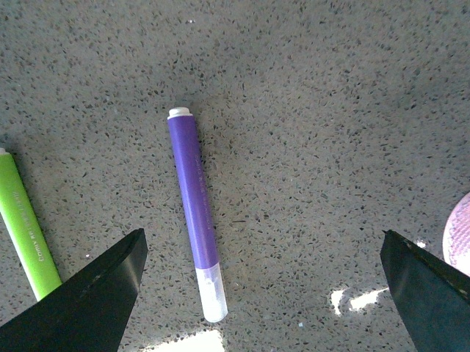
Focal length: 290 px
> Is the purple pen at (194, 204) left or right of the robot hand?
Left.
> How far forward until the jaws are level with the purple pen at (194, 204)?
Around 6.3 centimeters.
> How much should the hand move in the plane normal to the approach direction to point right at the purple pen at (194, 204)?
Left 3.3 centimeters; down 2.9 centimeters.
